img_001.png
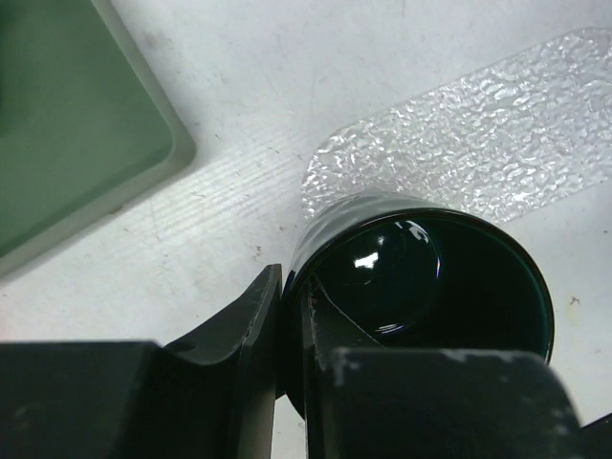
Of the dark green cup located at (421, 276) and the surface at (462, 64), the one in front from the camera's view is the dark green cup located at (421, 276).
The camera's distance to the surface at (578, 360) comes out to 31.2 centimeters.
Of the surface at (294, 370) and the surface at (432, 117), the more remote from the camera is the surface at (432, 117).
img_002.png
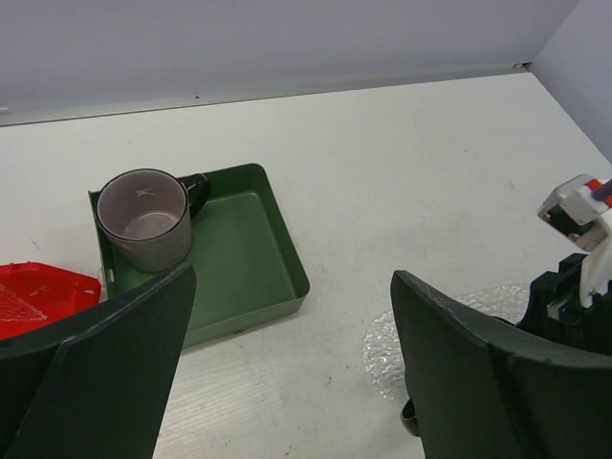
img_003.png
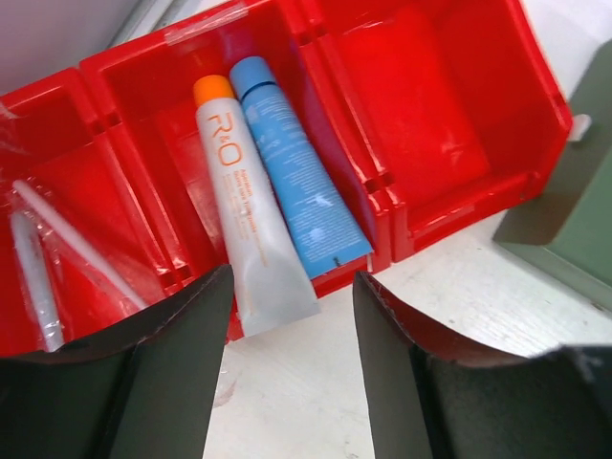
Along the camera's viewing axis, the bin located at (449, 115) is 28.4 centimeters out.
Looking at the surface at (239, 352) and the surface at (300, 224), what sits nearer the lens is the surface at (300, 224).
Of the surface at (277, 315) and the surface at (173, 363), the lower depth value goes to the surface at (173, 363).
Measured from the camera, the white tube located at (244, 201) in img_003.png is 22.9 centimeters away.
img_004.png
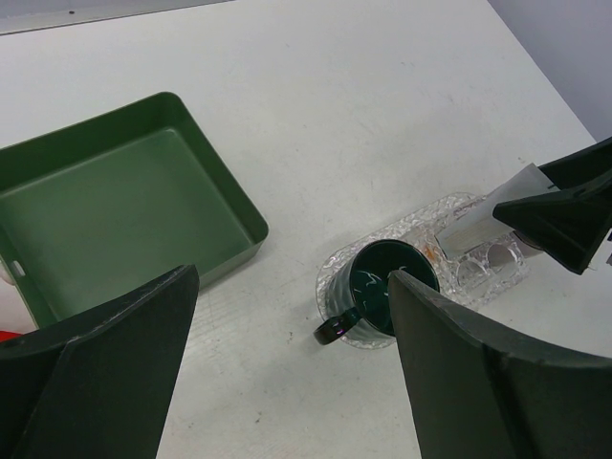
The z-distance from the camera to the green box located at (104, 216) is 37.1 centimeters.
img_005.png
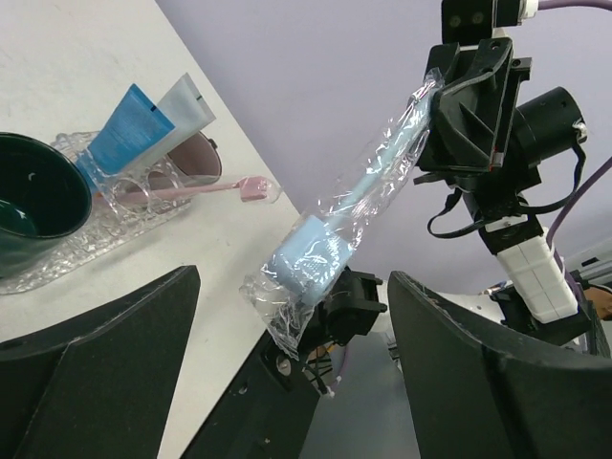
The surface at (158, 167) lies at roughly 39.4 centimeters from the camera.
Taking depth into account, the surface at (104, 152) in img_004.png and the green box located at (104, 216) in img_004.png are 7.1 centimeters apart.
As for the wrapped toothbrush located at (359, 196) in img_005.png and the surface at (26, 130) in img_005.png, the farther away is the surface at (26, 130) in img_005.png.
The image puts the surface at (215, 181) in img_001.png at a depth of 28.7 centimeters.
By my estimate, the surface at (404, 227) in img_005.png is 81.1 centimeters from the camera.
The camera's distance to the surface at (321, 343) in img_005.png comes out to 55.3 centimeters.
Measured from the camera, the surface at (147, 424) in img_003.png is 7.3 centimeters away.
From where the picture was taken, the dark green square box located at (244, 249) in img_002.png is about 46.7 centimeters away.
